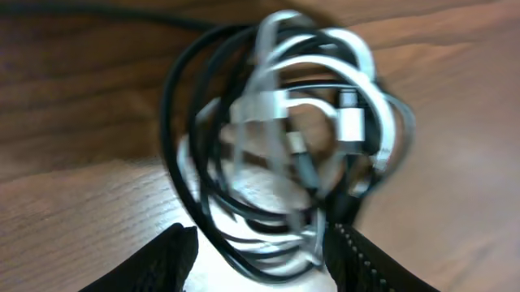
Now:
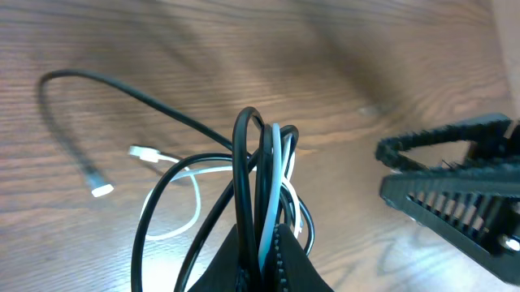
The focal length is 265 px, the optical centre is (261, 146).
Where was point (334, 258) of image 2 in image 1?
[462, 244]
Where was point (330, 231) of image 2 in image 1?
[465, 204]
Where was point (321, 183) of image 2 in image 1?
[467, 118]
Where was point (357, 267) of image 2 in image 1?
[494, 250]
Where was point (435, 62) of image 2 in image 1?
out of view
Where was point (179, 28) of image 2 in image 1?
out of view
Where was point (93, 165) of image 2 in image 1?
out of view
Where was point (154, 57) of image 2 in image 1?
out of view
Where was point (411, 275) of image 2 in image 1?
out of view
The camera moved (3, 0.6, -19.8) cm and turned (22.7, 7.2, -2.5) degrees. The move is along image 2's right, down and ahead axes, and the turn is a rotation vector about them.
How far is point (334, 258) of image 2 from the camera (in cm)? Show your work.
In image 1: (462, 244)
Lens distortion: small
Without the rotation = (462, 244) rotated by (-22.7, -7.2, 2.5) degrees = (451, 385)
Disparity in y = 385 - 258 = 127 px
Pixels from centre = 385 - 146 = 239 px
Depth = (focal length * move down - pixels from centre * move ahead) / disparity = (265 * 0.6 - 239 * (-19.8)) / 127 = (159 - (-4732.2)) / 127 = 4891.2 / 127 = 38.5 cm
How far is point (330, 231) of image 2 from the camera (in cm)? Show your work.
In image 1: (465, 204)
Lens distortion: small
Without the rotation = (465, 204) rotated by (-22.7, -7.2, 2.5) degrees = (443, 329)
Disparity in x = 443 - 330 = 113 px
Pixels from centre = 443 - 261 = 182 px
Depth = (focal length * move right - pixels from centre * move ahead) / disparity = (265 * 3 - 182 * (-19.8)) / 113 = (795 - (-3603.6)) / 113 = 4398.6 / 113 = 38.9 cm
